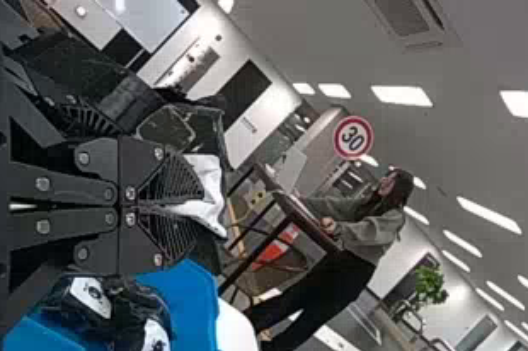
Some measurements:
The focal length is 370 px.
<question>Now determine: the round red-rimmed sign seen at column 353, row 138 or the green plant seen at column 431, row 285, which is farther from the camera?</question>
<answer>green plant</answer>
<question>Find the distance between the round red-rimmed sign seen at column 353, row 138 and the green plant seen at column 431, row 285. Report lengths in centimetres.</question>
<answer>375.5</answer>
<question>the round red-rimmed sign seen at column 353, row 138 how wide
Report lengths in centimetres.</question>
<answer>44.9</answer>
